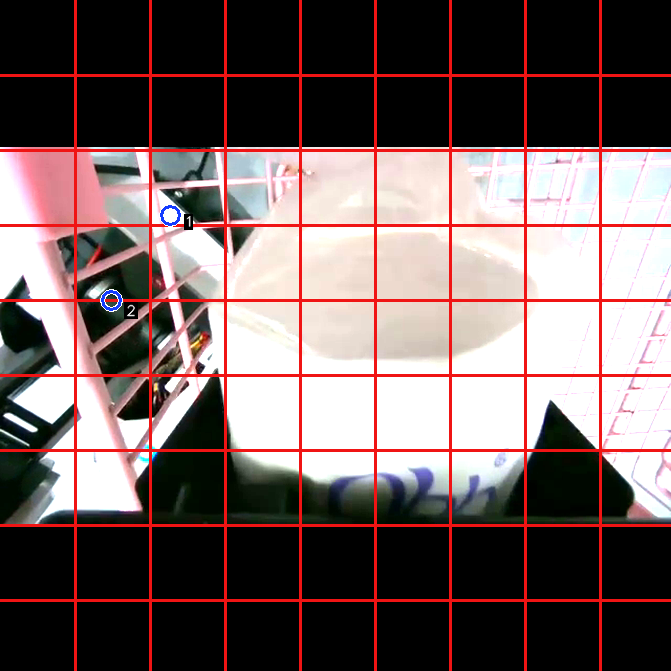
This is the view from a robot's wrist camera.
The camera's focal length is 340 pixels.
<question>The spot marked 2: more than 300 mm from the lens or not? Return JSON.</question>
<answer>{"answer": true}</answer>
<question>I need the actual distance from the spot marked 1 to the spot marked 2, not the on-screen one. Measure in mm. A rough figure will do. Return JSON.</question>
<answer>{"answer_mm": 201}</answer>
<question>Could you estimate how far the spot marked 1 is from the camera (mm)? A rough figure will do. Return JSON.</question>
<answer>{"answer_mm": 539}</answer>
